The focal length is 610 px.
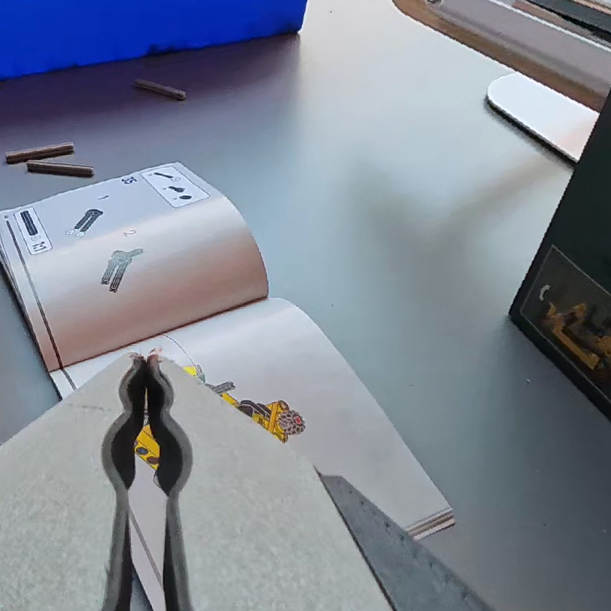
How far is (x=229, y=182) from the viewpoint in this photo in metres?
0.340

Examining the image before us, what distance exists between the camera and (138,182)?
0.309m

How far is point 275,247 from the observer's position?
30.2 cm

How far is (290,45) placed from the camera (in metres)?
0.473

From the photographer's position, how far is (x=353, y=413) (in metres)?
0.219
